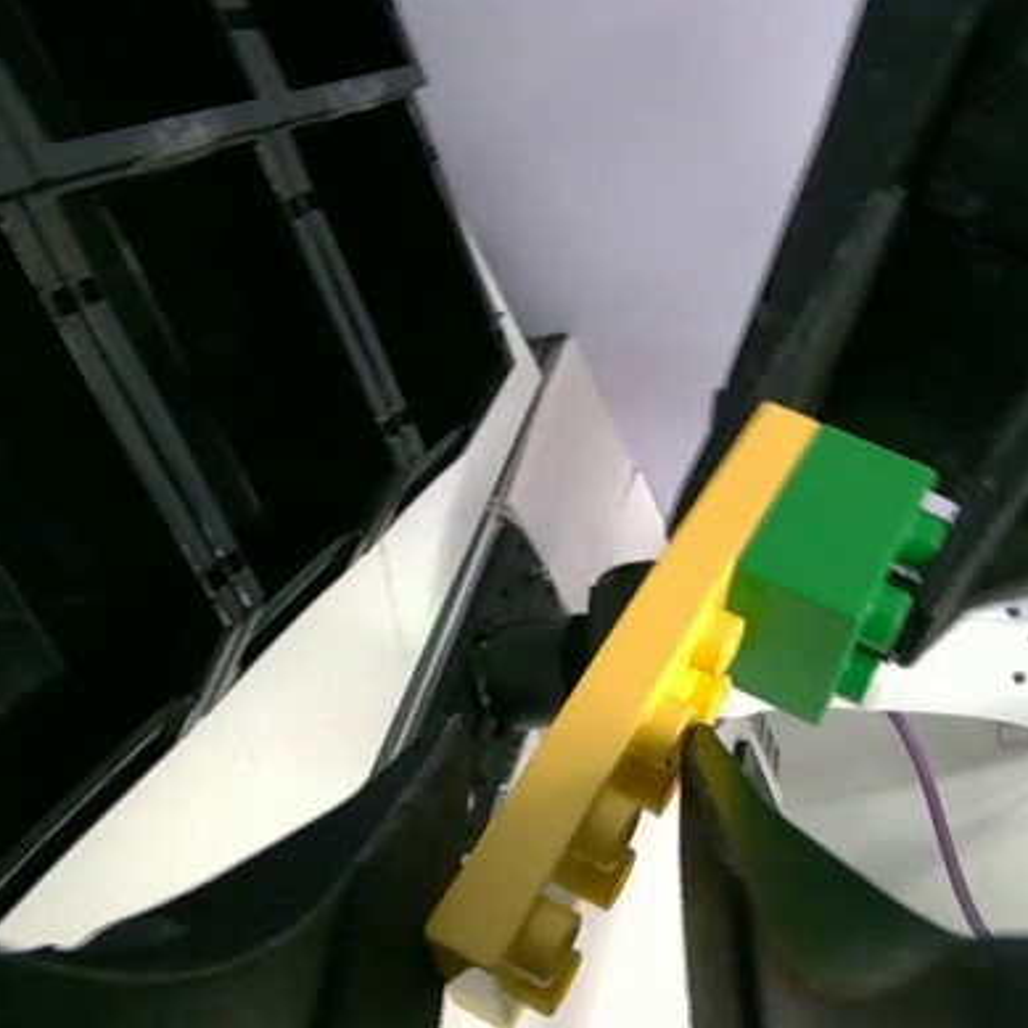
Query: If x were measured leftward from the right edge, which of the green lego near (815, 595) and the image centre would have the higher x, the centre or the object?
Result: The centre.
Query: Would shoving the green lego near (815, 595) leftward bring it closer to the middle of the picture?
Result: Yes.
